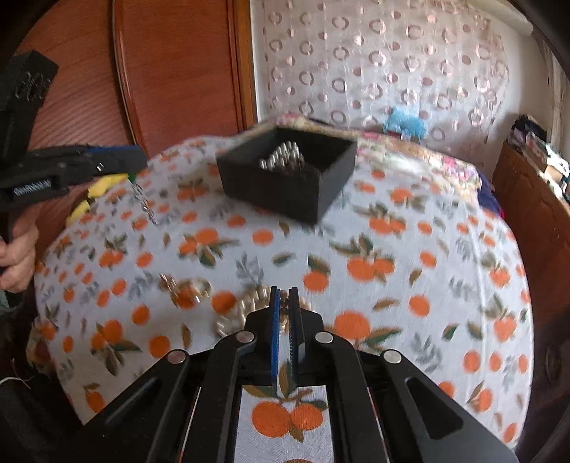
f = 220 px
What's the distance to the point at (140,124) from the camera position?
Close to 26.6 in.
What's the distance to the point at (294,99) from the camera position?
Close to 72.5 in.
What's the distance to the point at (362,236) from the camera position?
Close to 8.3 in.
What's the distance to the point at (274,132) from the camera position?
Close to 11.6 in.
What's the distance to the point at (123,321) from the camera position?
Close to 5.9 in.
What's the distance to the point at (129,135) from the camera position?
Close to 26.6 in.
